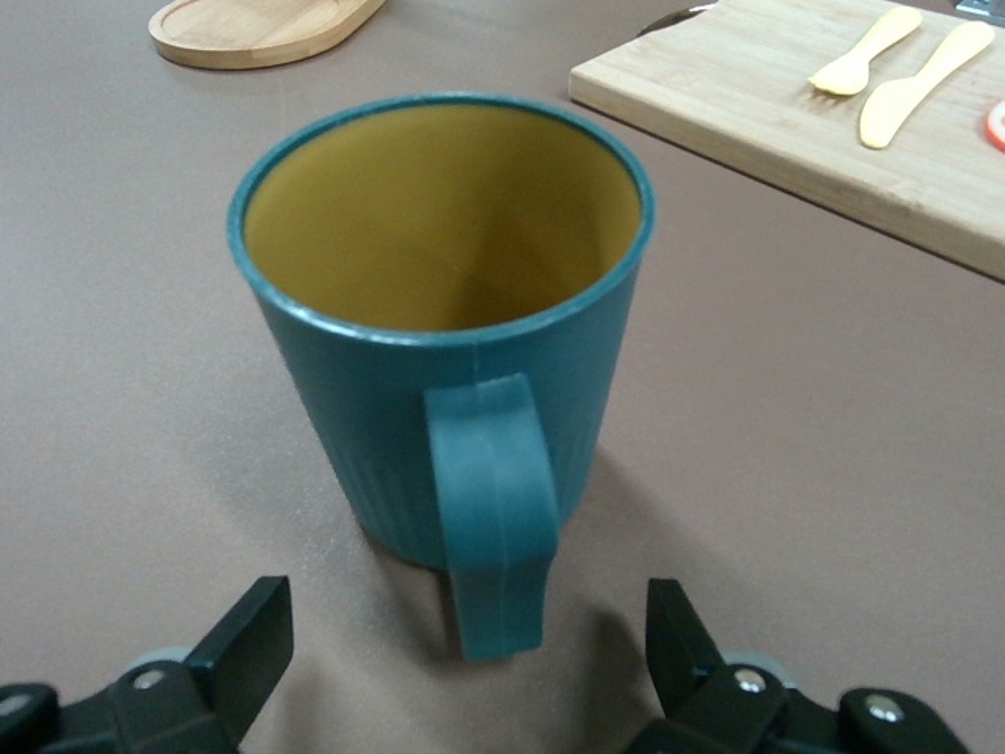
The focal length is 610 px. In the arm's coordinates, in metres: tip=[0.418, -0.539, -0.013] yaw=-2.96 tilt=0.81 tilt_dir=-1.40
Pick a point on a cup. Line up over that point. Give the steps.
Cup: pixel (437, 250)
Going straight down, the gripper lands at: (469, 614)
Error right in the image ≈ -0.008 m
Error up in the image ≈ 0.084 m
Image right, in the arm's axes = (cos(yaw), sin(yaw)) = (cos(-2.96), sin(-2.96)) = (-0.984, -0.181)
Image up, in the arm's axes = (-sin(yaw), cos(yaw)) = (0.181, -0.984)
Move = error right · image right + error up · image up = -0.008 · (-0.984, -0.181) + 0.084 · (0.181, -0.984) = (0.023, -0.081) m
Target = tip + move = (0.418, -0.539) + (0.023, -0.081) = (0.441, -0.620) m
Distance to move = √(0.023² + (-0.081)²) = 0.084 m
Lined up to begin with (within 0.02 m)? 0.084 ≥ 0.02, so no
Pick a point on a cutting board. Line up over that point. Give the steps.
Cutting board: pixel (713, 82)
Going straight down, the gripper lands at: (469, 614)
Error right in the image ≈ 0.128 m
Error up in the image ≈ 0.283 m
Image right, in the arm's axes = (cos(yaw), sin(yaw)) = (cos(-2.96), sin(-2.96)) = (-0.984, -0.181)
Image up, in the arm's axes = (-sin(yaw), cos(yaw)) = (0.181, -0.984)
Move = error right · image right + error up · image up = 0.128 · (-0.984, -0.181) + 0.283 · (0.181, -0.984) = (-0.075, -0.302) m
Target = tip + move = (0.418, -0.539) + (-0.075, -0.302) = (0.343, -0.841) m
Distance to move = √((-0.075)² + (-0.302)²) = 0.311 m
Lined up to begin with (within 0.02 m)? 0.311 ≥ 0.02, so no
